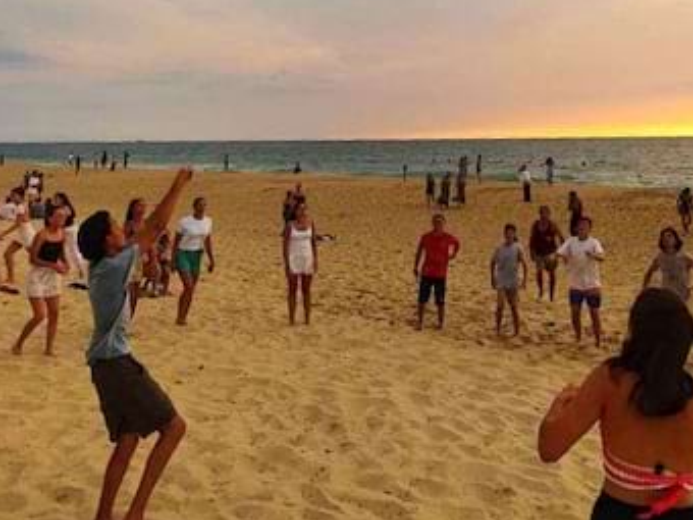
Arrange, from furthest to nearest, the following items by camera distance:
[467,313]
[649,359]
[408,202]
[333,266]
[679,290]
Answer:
[408,202] → [333,266] → [467,313] → [679,290] → [649,359]

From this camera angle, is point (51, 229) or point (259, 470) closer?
point (259, 470)

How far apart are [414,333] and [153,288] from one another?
4.64 metres

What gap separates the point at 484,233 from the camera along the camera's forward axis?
77.8 feet

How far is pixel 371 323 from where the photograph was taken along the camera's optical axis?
1094 centimetres

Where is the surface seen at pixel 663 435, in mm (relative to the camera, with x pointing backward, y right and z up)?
(-2250, 972, -537)

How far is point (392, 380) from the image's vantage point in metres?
7.75

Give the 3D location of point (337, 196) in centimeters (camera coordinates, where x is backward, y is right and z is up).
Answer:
(-3568, -35, 287)

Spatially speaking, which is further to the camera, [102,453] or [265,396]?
[265,396]

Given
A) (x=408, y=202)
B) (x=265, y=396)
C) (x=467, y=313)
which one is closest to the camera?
(x=265, y=396)

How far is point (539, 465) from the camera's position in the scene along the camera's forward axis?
5.50 metres

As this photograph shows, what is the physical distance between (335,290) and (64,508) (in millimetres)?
9250

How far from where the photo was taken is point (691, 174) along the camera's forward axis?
179ft

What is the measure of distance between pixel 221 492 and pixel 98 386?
1.20 meters

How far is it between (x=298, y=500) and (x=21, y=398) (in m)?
3.39

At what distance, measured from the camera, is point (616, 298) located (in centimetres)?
1328

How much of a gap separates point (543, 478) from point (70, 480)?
10.6 feet

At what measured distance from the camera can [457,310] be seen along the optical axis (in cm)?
1203

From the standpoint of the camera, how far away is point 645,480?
2.24m

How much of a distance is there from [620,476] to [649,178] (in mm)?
53940

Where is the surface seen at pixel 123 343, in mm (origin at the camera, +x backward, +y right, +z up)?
(-4398, -1235, -474)

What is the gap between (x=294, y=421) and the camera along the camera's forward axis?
256 inches

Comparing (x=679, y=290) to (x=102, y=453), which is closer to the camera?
(x=102, y=453)
